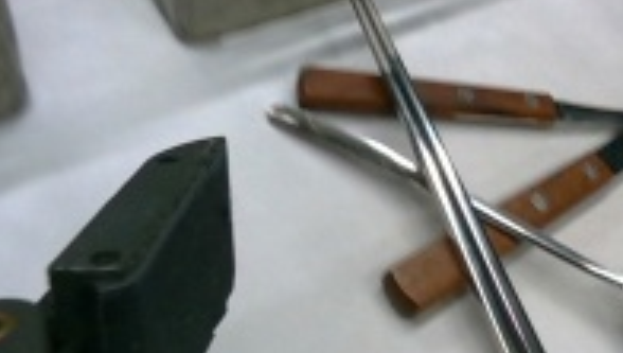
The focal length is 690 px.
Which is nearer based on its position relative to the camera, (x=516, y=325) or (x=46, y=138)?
(x=516, y=325)

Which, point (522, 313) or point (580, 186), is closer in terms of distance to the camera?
point (522, 313)

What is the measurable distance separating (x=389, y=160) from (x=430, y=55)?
6.5 cm

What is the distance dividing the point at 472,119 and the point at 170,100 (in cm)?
10.9

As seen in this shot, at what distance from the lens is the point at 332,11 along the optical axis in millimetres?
283

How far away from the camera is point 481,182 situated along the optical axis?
0.794ft

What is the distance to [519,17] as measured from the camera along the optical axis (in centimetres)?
29.8

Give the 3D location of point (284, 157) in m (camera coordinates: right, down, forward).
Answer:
(-0.008, -0.007, 0.237)

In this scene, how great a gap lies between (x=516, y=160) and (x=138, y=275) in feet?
0.668

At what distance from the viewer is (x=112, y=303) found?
0.222 ft

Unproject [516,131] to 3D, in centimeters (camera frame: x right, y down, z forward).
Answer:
(7.9, -1.7, 25.8)

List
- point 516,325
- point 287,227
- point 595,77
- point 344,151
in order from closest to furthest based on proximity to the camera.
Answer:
1. point 516,325
2. point 287,227
3. point 344,151
4. point 595,77

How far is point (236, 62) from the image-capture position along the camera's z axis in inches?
10.20

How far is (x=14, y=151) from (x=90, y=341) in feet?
0.562

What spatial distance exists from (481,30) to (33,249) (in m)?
0.192

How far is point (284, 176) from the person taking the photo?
232mm

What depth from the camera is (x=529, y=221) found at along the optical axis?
0.734 feet

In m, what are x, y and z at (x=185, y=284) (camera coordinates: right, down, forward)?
(-0.014, 0.012, 0.083)

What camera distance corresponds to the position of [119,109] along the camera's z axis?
23.9 centimetres

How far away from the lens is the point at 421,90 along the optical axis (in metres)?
0.249

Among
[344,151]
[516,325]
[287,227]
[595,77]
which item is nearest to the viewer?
[516,325]

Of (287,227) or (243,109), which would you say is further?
(243,109)

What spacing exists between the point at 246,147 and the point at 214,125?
0.014m
